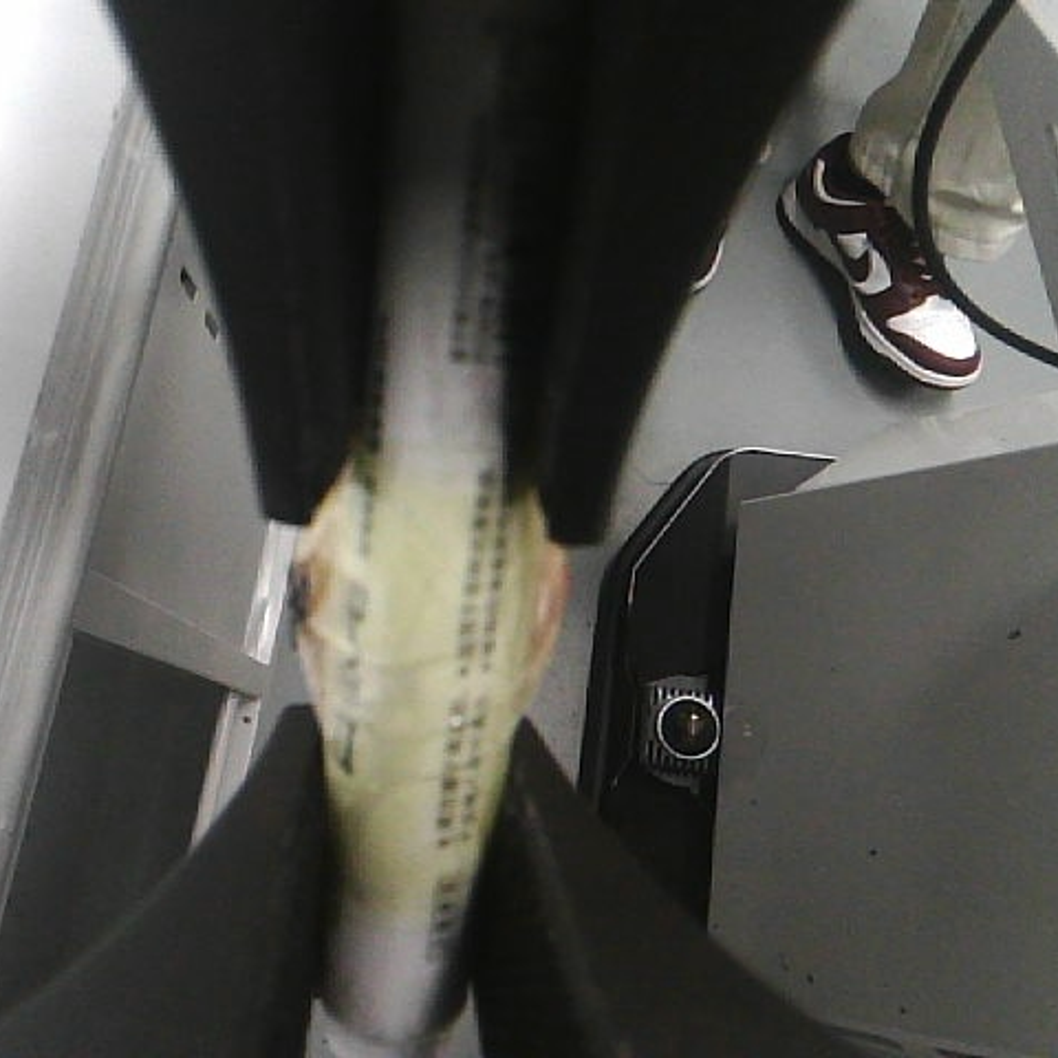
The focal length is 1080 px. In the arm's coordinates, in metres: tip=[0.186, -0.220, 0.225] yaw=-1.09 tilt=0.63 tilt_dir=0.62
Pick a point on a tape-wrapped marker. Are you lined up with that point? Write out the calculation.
Tape-wrapped marker: at (428, 728)
Spot straight below the gripper: (405, 794)
Offset right in the image ≈ 0.003 m
Offset up in the image ≈ 0.006 m
Image right, in the arm's axes = (cos(yaw), sin(yaw)) = (cos(-1.09), sin(-1.09)) = (0.462, -0.887)
Image up, in the arm's axes = (-sin(yaw), cos(yaw)) = (0.887, 0.462)
Move = offset right × image right + offset up × image up = 0.003 × (0.462, -0.887) + 0.006 × (0.887, 0.462) = (0.007, 0.000) m
Target = tip + move = (0.186, -0.220) + (0.007, 0.000) = (0.193, -0.220) m
Length of the move = √(0.007² + 0.000²) = 0.007 m
Lined up (within 0.02 m)? 0.007 < 0.02, so yes
